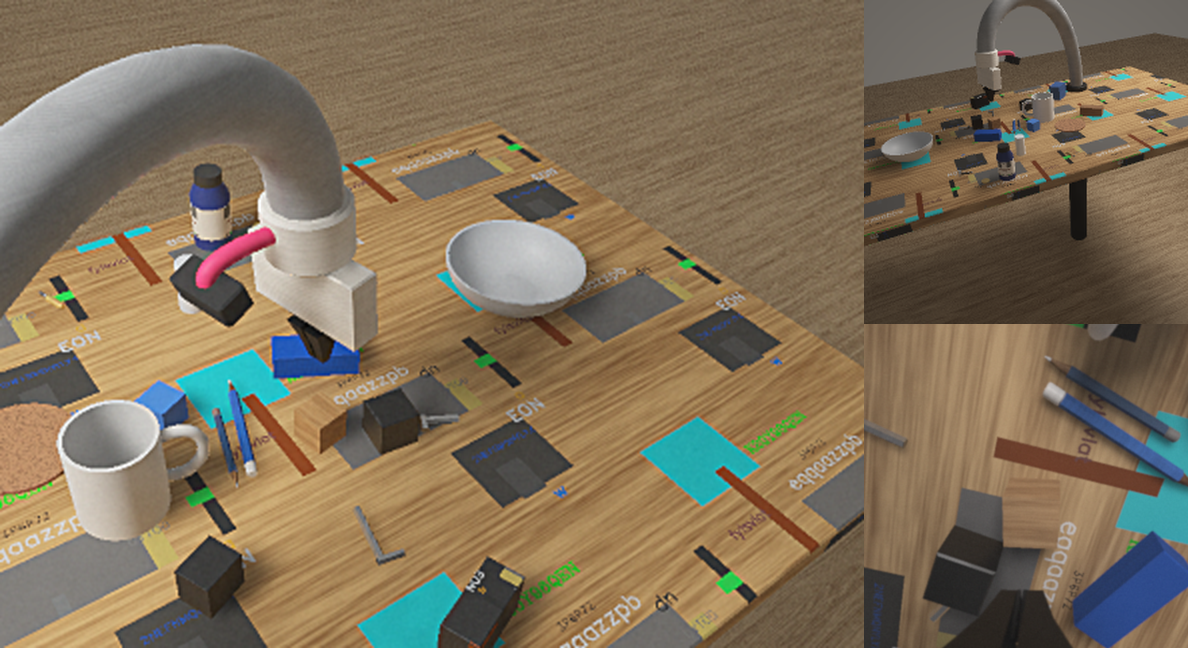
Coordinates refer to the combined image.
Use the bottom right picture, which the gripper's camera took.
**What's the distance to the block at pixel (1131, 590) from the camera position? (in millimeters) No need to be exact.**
about 201 mm

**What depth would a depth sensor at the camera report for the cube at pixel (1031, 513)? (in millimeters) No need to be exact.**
about 182 mm

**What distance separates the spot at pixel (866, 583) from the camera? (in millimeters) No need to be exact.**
about 252 mm

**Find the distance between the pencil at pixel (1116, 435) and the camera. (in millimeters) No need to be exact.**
about 185 mm

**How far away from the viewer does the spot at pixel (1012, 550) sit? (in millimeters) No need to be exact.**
about 231 mm

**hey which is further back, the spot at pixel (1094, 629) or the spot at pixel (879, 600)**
the spot at pixel (879, 600)

